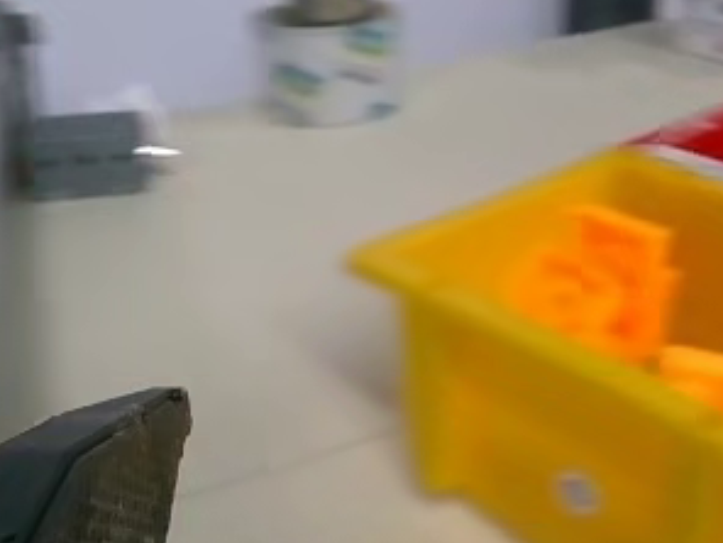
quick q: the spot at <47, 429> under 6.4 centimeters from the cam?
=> No
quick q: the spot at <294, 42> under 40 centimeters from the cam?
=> No
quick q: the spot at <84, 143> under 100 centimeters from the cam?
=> Yes
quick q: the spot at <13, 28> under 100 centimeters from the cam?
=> Yes
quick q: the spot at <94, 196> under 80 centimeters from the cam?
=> Yes
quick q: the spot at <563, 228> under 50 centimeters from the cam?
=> Yes
